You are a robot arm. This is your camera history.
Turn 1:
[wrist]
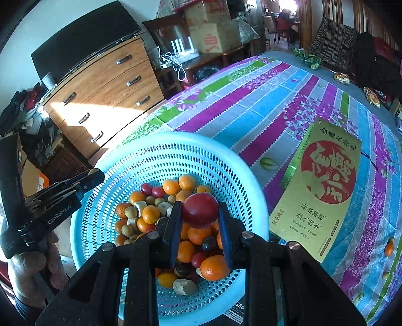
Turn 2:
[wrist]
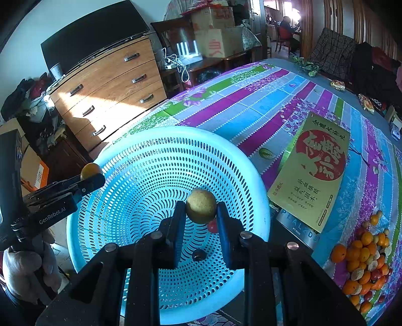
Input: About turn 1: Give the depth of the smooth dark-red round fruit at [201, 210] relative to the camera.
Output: I'd estimate 10.7 centimetres.
